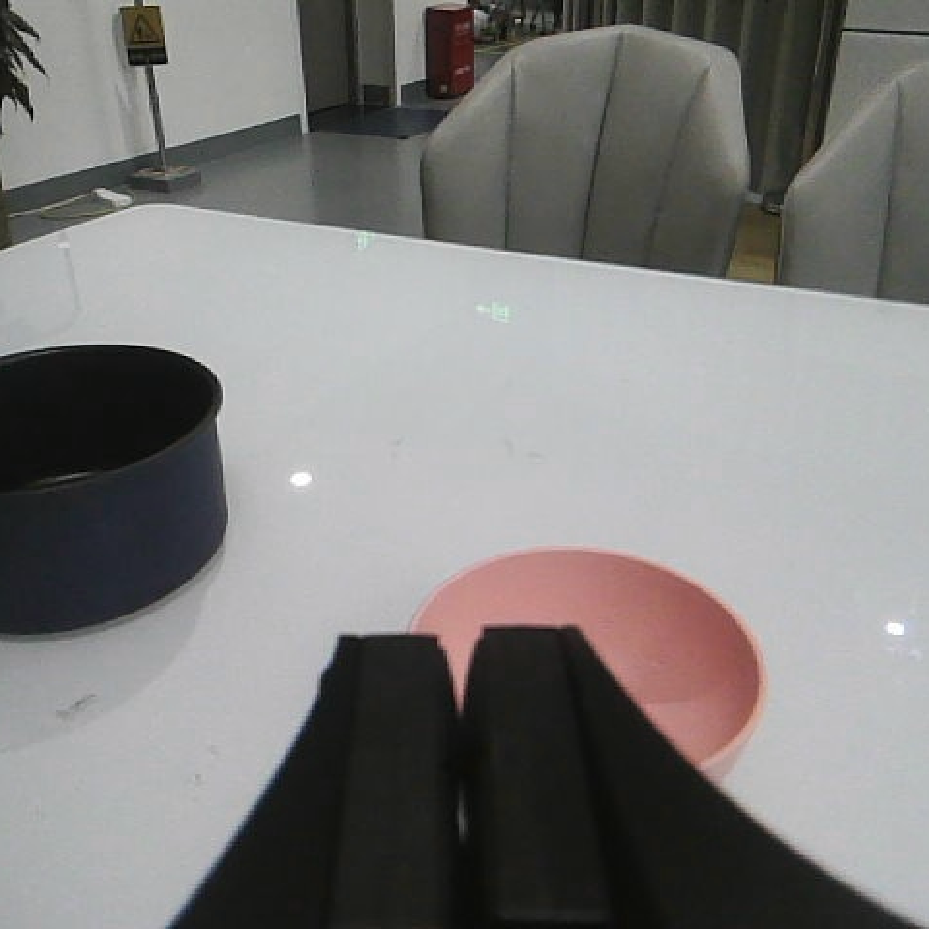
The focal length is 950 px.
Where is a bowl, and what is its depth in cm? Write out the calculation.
Location: (672, 643)
Opposite edges: (434, 593), (763, 694)
Size in pixels = √((763 − 434)² + (694 − 593)²) = 344 px
Actual size ≈ 13.3 cm
Distance from the camera = focal length × actual size ÷ size in pixels = 950 × 13.3 ÷ 344 = 36.7 cm
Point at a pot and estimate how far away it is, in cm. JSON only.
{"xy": [14, 436], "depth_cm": 55.5}
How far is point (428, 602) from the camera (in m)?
0.392
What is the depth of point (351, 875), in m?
0.077
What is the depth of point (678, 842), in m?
0.074
